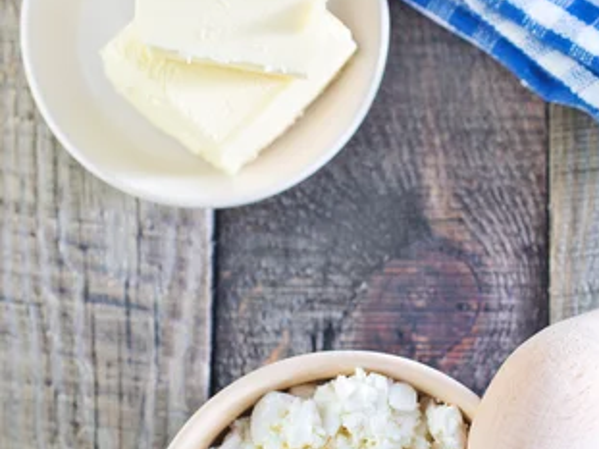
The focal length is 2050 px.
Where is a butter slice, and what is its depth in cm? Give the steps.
Position in the image: (222, 95)
Opposite edges: (122, 95), (322, 91)
Span in the image = sqrt((322 - 122)^2 + (95 - 91)^2) = 200 px
Physical span: about 7.0 cm
Distance from the camera = focal length * physical span / span in the image = 2050 * 7.0 / 200 = 71.8 cm
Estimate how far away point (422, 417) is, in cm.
69.7
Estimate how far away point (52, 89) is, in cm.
73.3
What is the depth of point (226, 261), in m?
0.75
